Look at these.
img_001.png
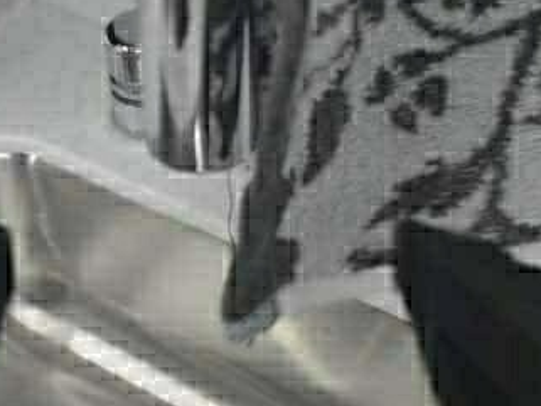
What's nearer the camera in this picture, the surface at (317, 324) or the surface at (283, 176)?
surface at (283, 176)

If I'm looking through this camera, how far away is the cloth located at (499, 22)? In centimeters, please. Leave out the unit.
26

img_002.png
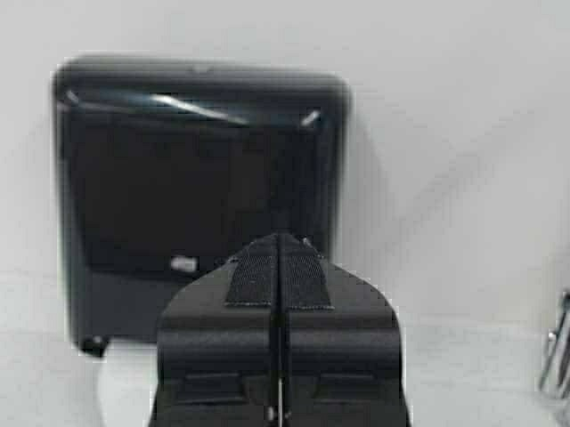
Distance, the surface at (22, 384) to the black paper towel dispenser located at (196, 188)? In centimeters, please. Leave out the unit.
41

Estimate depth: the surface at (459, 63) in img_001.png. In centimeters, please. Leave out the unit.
26

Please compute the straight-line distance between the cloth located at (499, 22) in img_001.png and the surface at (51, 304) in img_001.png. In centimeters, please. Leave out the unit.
39

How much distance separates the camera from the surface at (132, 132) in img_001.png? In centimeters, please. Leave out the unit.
54

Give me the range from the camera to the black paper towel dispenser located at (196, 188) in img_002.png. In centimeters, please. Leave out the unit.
59

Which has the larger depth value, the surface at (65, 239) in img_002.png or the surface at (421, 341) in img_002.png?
surface at (421, 341) in img_002.png

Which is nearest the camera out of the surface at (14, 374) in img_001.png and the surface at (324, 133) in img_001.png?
surface at (324, 133) in img_001.png

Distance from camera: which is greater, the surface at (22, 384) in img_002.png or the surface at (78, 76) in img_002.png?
surface at (22, 384) in img_002.png

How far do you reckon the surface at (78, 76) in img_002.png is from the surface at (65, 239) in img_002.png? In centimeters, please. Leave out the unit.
18

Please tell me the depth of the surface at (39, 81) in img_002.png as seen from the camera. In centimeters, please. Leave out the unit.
74

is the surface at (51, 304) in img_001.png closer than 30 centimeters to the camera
no

